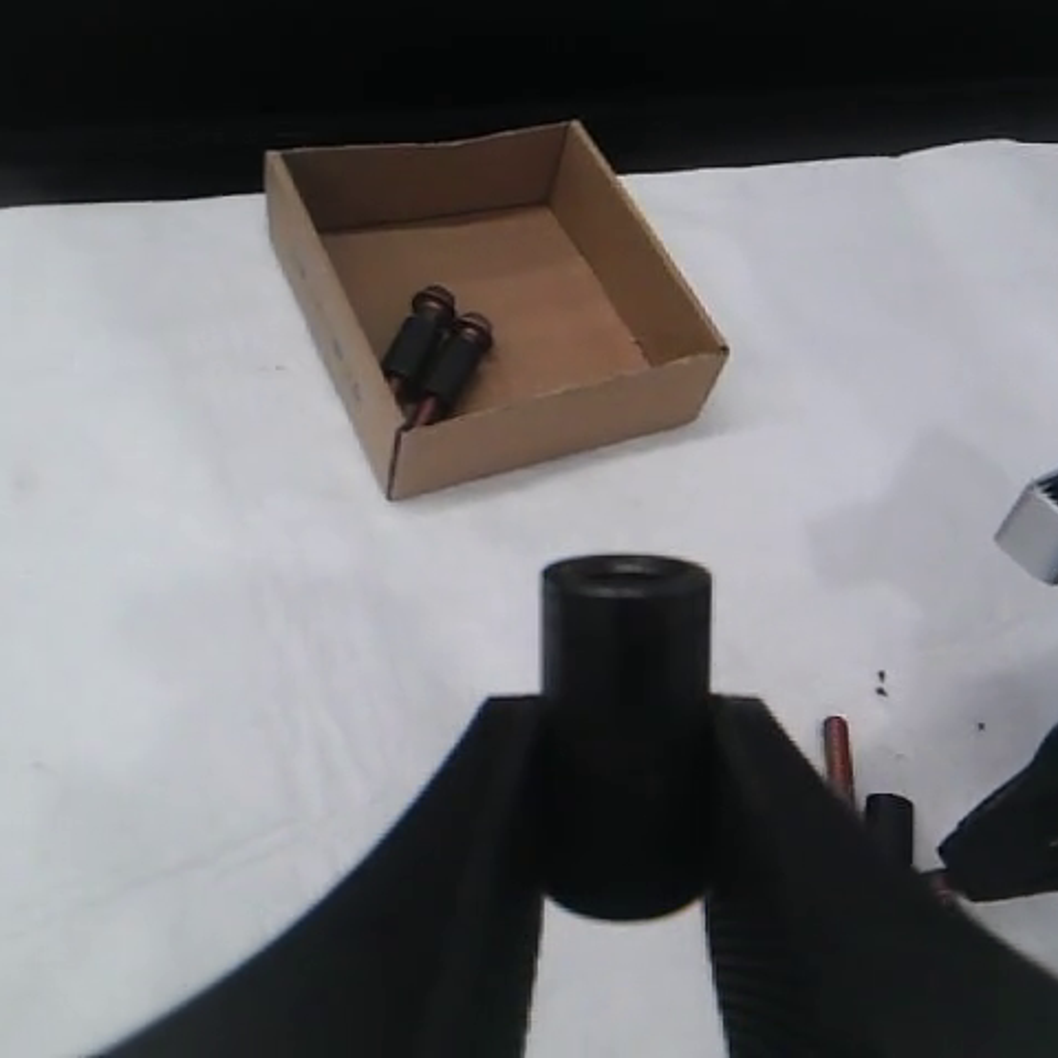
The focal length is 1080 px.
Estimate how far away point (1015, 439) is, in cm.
53.7
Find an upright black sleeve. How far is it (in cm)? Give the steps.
Location: (627, 715)
Edges: (621, 554), (621, 920)
Span in pixels = 920 - 554 = 366 px
Actual span ≈ 3.7 cm
Distance = focal length · actual span / span in pixels = 1080 · 3.7 / 366 = 10.9 cm
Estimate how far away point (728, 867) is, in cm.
9.9
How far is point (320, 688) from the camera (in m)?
0.379
